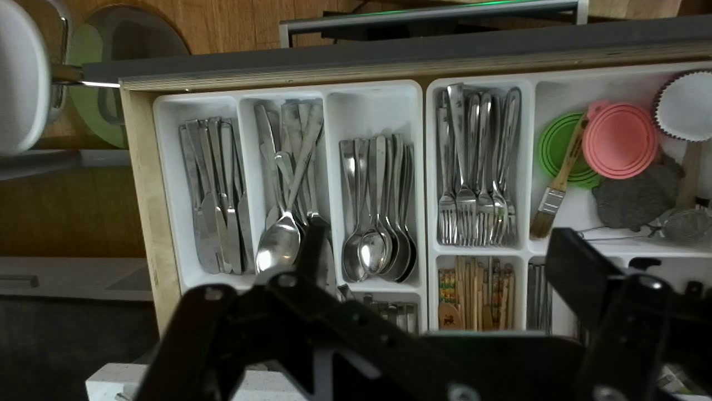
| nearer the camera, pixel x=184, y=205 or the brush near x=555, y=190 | the brush near x=555, y=190 |
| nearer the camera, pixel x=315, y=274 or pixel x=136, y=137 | pixel x=315, y=274 |
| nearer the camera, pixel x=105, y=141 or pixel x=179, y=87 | pixel x=179, y=87 |
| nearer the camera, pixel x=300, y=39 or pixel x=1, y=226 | pixel x=300, y=39 |
